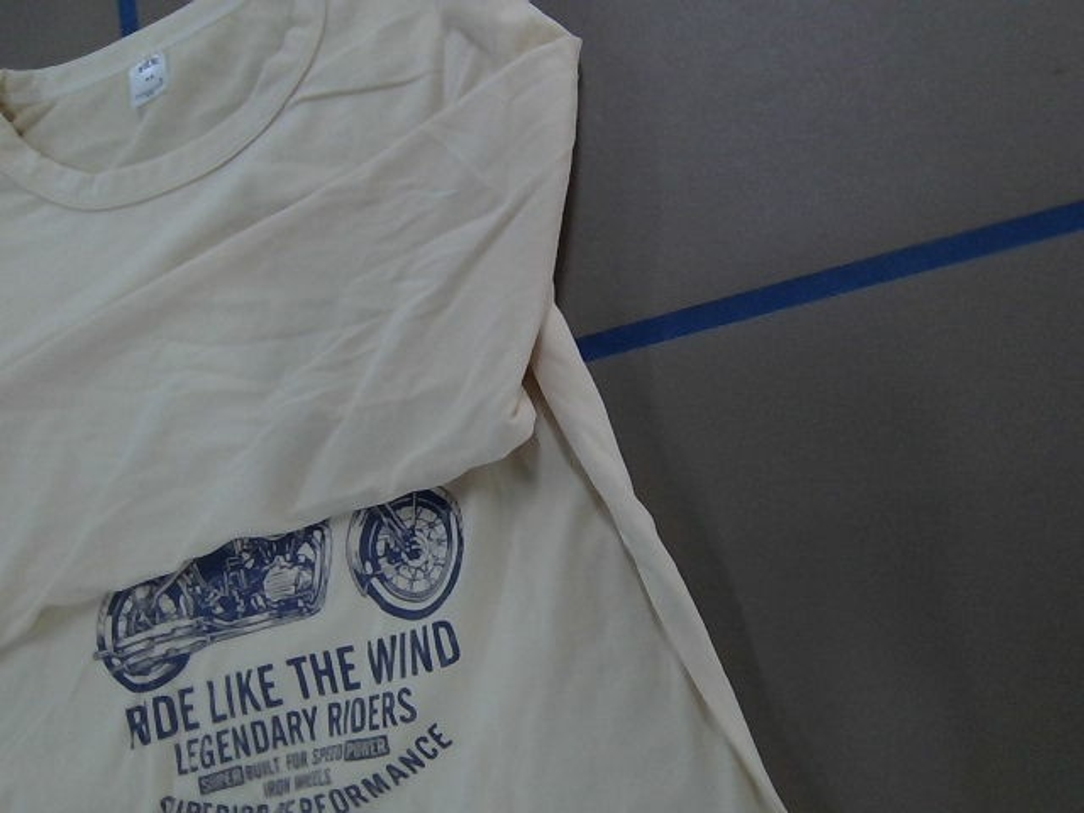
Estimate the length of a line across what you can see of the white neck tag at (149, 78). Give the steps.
True size: about 2.1 cm
Opposite edges: (128, 89), (166, 70)
Size in pixels = sqrt((166 - 128)^2 + (89 - 70)^2) = 42 px
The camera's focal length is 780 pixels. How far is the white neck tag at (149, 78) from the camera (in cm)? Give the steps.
Depth = focal length * true size / size in pixels = 780 * 2.1 / 42 = 39.0 cm
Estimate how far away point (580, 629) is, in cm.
28.6
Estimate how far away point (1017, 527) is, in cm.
25.7
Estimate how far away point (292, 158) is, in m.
0.34
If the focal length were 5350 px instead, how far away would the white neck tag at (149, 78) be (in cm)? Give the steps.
Depth = focal length * true size / size in pixels = 5350 * 2.1 / 42 = 267.5 cm
